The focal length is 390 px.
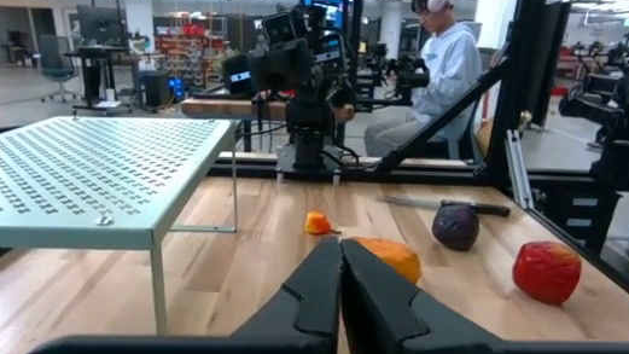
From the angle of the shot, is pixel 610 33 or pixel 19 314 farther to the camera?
pixel 610 33

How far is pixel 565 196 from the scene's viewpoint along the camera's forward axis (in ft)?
2.612

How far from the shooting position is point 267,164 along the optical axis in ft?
2.649

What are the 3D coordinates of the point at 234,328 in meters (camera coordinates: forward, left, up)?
(0.355, 0.074, -0.140)

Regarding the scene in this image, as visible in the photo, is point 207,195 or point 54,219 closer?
point 54,219

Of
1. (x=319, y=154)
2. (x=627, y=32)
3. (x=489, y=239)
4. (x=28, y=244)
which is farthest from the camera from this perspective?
(x=627, y=32)

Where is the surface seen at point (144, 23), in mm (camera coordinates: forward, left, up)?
(3652, 1595, 1434)

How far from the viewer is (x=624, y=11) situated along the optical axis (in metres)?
3.376

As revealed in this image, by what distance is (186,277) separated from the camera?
430mm

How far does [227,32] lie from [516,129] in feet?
10.765

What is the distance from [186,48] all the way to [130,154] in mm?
3624

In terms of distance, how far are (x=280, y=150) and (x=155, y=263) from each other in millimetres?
627

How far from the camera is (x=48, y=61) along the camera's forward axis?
11.676ft

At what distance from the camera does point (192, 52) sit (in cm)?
362.1

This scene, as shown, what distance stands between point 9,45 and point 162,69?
57.80 inches

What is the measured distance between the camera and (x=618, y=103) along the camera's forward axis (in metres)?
0.747

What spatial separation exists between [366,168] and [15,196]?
0.616 m

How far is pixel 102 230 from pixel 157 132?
0.250 metres

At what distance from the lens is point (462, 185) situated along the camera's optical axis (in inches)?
30.96

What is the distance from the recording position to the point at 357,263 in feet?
0.287

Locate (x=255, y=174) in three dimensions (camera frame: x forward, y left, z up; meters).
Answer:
(0.776, 0.118, 0.004)

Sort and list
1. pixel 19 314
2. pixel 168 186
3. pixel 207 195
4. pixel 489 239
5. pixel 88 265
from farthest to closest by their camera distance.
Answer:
1. pixel 207 195
2. pixel 489 239
3. pixel 88 265
4. pixel 19 314
5. pixel 168 186

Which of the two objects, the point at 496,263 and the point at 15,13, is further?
the point at 15,13
